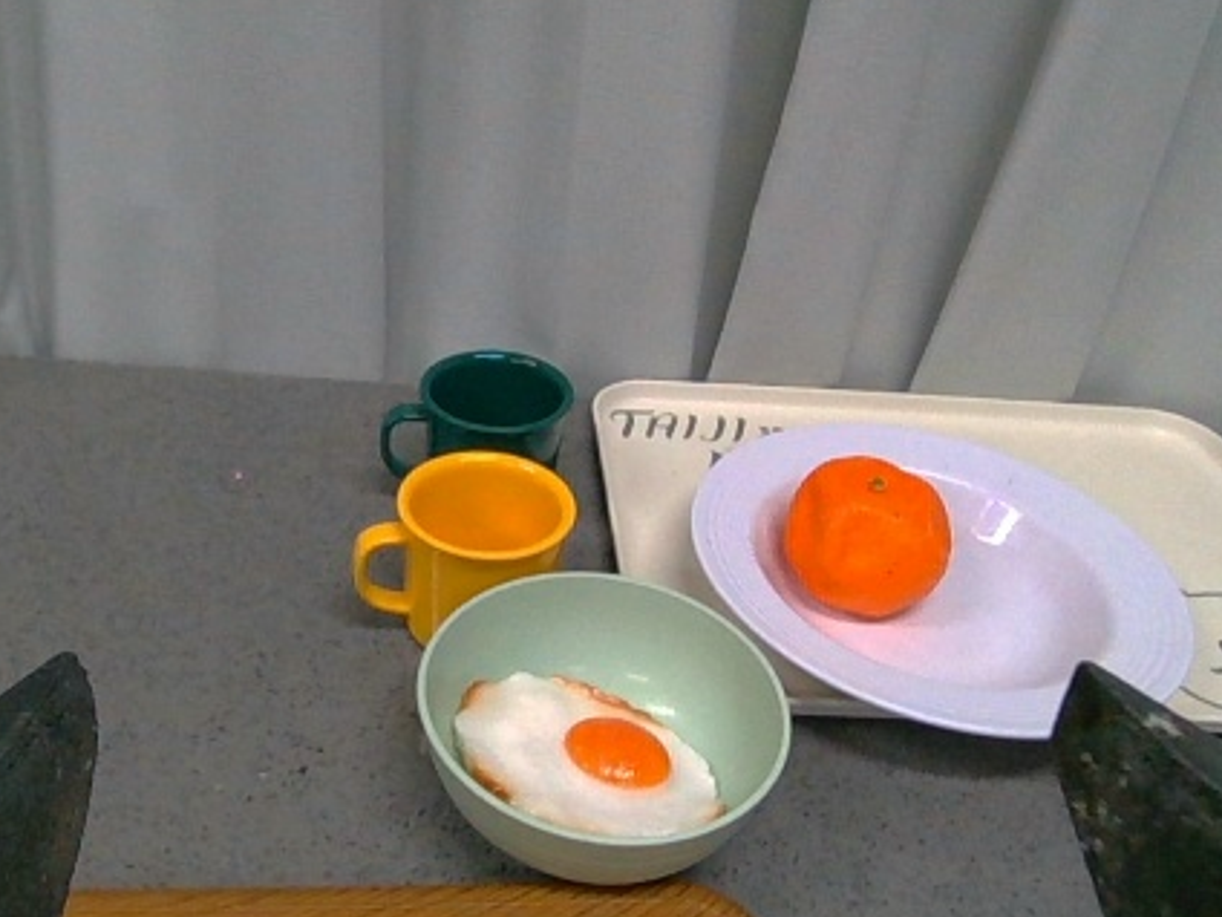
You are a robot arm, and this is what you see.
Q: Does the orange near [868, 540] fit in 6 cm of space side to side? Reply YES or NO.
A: NO
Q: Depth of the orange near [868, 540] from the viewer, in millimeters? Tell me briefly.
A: The distance from the camera to the orange near [868, 540] is 512 mm.
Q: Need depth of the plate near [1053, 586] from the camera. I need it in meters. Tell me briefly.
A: The plate near [1053, 586] lies at roughly 0.565 m from the camera.
